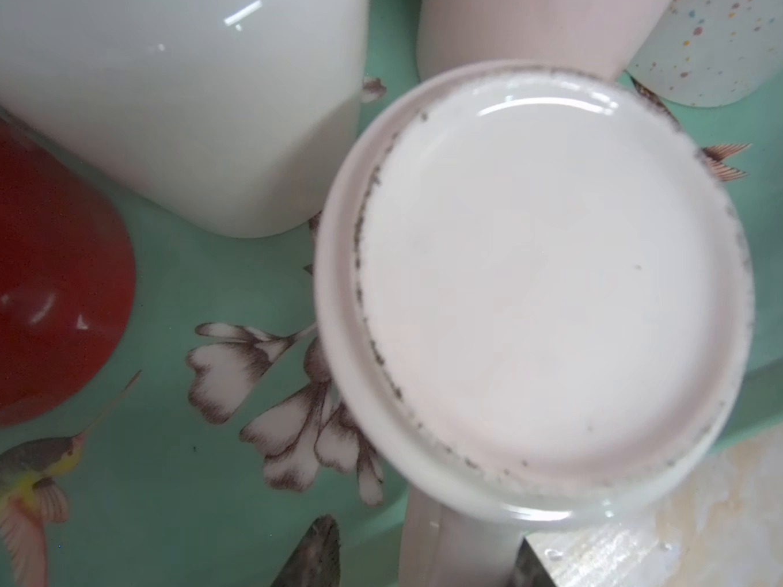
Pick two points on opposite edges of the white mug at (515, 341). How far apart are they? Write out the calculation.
True span ≈ 7.2 cm
Opposite edges: (340, 393), (750, 272)
Apparent span = √((750 - 340)² + (393 - 272)²) = 427 px
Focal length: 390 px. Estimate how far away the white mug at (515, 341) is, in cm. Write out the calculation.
Distance from the camera = focal length × true span / apparent span = 390 × 7.2 / 427 = 6.6 cm
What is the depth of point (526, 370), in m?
0.06
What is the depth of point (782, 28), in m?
0.14
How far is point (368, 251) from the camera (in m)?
0.06
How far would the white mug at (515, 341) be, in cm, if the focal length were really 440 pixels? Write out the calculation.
Distance from the camera = focal length × true span / apparent span = 440 × 7.2 / 427 = 7.4 cm
